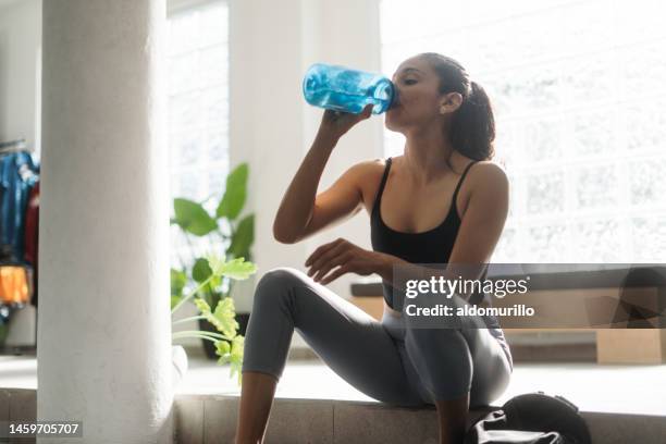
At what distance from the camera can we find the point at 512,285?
117 inches

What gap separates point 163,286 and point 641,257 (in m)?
2.57

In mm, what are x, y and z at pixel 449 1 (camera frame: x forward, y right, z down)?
(4285, 682, -1284)

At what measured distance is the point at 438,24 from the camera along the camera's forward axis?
432 cm

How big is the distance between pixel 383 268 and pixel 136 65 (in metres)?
0.96

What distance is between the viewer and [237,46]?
461 cm

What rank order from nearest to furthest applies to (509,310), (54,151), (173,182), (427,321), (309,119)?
(427,321) < (54,151) < (509,310) < (309,119) < (173,182)

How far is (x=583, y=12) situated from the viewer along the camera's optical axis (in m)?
3.85

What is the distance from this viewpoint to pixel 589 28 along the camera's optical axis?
383 cm

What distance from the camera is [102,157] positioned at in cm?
193

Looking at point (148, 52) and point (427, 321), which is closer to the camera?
point (427, 321)

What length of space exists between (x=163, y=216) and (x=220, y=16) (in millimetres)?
3385

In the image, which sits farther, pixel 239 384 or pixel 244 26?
pixel 244 26

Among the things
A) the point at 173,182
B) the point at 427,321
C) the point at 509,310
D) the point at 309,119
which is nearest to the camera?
the point at 427,321

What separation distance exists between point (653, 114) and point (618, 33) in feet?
1.51

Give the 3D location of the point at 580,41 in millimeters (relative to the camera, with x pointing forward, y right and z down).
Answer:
(3850, 1296, -943)

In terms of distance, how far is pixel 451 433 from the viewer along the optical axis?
4.86 ft

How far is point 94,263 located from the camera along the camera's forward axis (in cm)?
190

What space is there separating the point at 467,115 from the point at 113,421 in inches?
46.7

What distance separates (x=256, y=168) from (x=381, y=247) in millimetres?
2806

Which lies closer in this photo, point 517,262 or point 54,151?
point 54,151

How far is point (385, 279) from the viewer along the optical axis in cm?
152

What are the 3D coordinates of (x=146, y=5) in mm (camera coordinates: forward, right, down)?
(2033, -516, -597)
